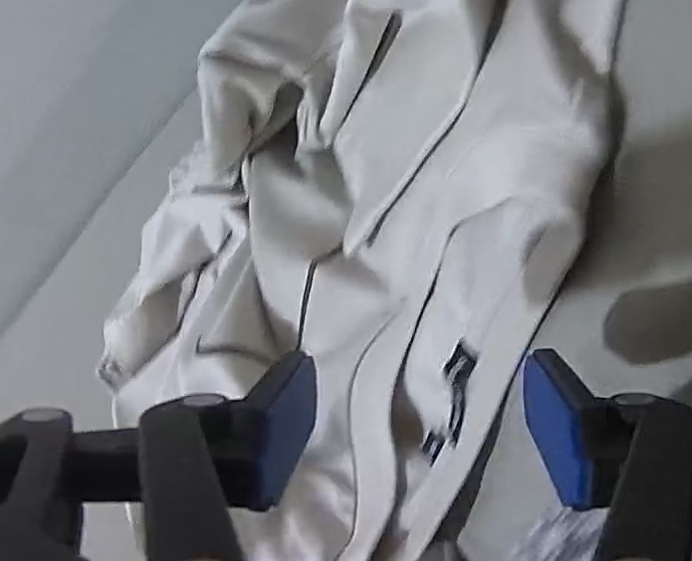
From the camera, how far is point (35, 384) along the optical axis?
2.196 feet

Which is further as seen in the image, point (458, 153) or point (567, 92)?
point (458, 153)

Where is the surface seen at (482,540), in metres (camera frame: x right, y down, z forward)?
(0.043, 0.087, 0.233)

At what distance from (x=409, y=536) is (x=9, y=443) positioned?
0.643ft

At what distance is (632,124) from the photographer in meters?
0.188

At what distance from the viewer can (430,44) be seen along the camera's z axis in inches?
10.46

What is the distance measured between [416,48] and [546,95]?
0.266 ft

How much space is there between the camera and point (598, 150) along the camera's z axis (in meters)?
0.191

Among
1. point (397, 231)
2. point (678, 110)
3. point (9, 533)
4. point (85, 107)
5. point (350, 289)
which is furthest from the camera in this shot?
point (85, 107)

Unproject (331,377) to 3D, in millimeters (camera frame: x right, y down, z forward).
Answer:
(-7, 44, 334)

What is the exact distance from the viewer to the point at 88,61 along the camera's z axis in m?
0.685

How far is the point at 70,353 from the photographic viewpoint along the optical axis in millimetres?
625

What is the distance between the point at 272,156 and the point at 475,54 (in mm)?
181

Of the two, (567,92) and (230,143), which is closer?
(567,92)

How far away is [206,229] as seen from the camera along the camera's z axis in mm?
513

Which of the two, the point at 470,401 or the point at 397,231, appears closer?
the point at 470,401

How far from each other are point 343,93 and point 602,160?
0.568 ft

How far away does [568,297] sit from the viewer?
19.8 cm

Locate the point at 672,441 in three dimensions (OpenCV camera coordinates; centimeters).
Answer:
(3.8, 2.0, 8.1)

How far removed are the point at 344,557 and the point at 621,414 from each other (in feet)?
0.676

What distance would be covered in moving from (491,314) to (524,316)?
0.014 metres

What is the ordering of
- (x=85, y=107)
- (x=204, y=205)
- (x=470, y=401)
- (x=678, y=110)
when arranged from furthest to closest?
(x=85, y=107) > (x=204, y=205) > (x=470, y=401) > (x=678, y=110)

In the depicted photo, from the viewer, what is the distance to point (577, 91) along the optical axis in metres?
0.198
